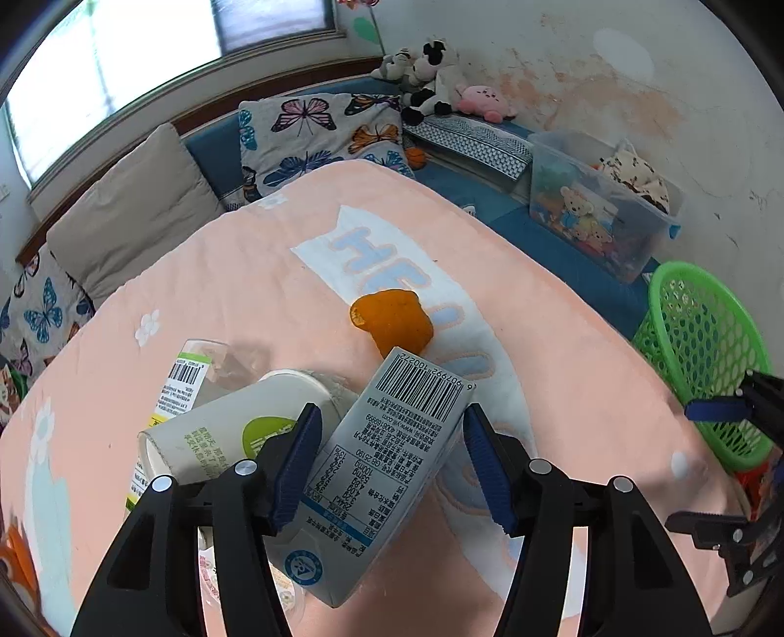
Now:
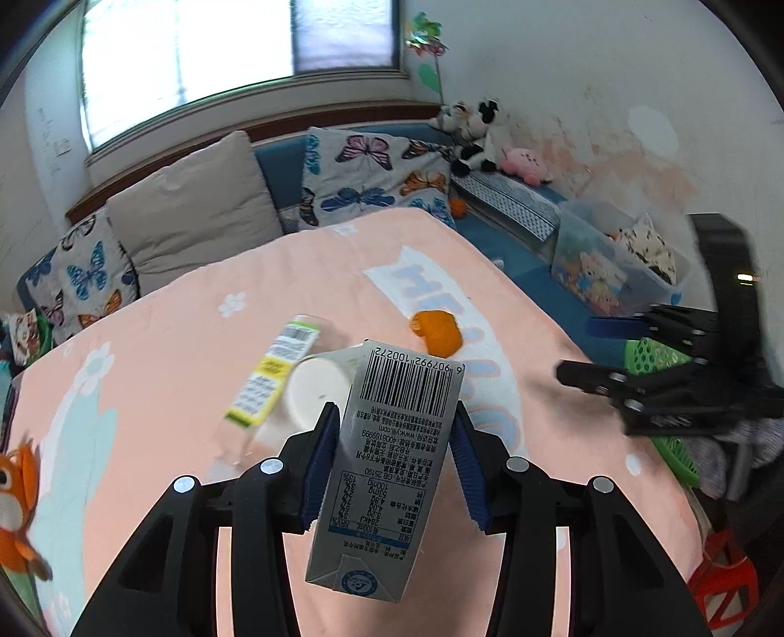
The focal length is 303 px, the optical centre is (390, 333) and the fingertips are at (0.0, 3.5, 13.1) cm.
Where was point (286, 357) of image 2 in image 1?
[171, 411]
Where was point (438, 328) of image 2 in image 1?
[393, 317]
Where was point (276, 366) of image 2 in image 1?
[158, 423]
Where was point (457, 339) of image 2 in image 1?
[424, 327]
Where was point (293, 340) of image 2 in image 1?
[180, 385]
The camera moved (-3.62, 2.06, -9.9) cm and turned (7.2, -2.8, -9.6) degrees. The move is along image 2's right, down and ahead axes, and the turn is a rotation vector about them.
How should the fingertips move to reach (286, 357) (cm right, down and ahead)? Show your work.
In image 1: (171, 411)
Lens distortion: too large to triangulate
Depth by eye ≈ 23.0 cm
Right of the camera ≈ -8.3 cm
Down from the camera ≈ 1.9 cm
Offset = (right, down, depth) - fingertips = (-8.3, 1.9, 23.0) - (0.0, 3.5, 13.1) = (-8.3, -1.6, 9.9) cm
Between the fingers? no
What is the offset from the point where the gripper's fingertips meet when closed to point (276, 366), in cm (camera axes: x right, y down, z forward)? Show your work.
In image 1: (158, 423)
Lens distortion: too large to triangulate
Depth by eye ≈ 22.4 cm
Right of the camera ≈ -9.0 cm
Down from the camera ≈ 2.6 cm
Offset = (right, down, depth) - fingertips = (-9.0, 2.6, 22.4) - (0.0, 3.5, 13.1) = (-9.0, -0.9, 9.3) cm
Between the fingers? no
